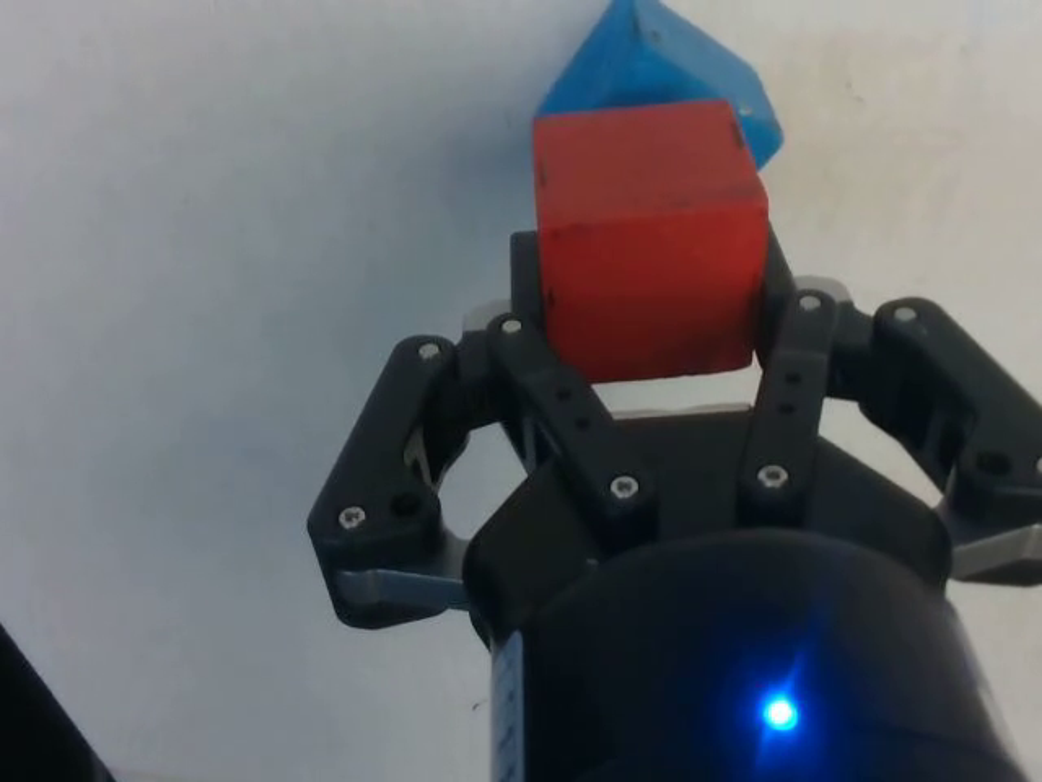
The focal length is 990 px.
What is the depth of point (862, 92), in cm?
31.7
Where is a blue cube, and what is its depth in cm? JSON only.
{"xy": [668, 74], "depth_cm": 26.3}
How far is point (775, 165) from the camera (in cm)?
33.4
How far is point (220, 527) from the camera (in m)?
0.45
